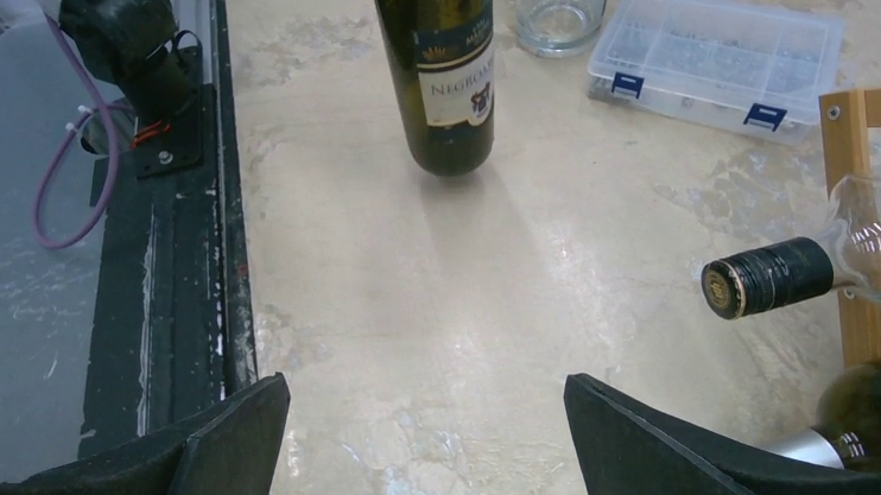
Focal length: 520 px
A box must be placed so both the silver cap at (804, 446) and the wine bottle at (433, 1) are to its left in the image. Which one should it sit just beside, the wine bottle at (433, 1) or the silver cap at (804, 446)?

the silver cap

Looking at a transparency of this image from the side where it reads correctly, is the silver cap at (804, 446) to the left or right?

right

